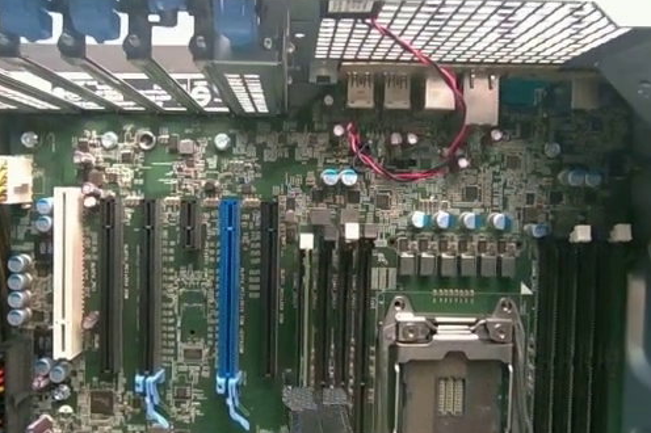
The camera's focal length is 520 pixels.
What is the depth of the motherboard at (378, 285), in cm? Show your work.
Real size ≈ 30.3 cm
Edges: (10, 303), (600, 275)
Size in pixels = √((600 - 10)² + (303 - 275)²) = 591 px
Distance = focal length · real size / size in pixels = 520 · 30.3 / 591 = 26.7 cm
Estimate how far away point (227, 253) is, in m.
0.259
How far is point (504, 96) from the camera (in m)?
0.258
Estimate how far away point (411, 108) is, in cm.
25.7
